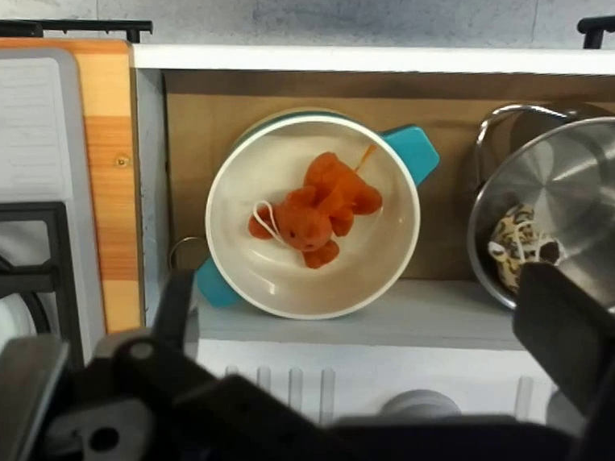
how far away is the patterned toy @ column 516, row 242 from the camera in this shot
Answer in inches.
14.6 inches from the camera.
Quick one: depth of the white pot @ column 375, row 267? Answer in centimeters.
That's 36.0 centimeters.
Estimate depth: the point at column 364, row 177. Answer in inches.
It's roughly 14.2 inches from the lens.
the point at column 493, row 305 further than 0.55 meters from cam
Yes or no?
no
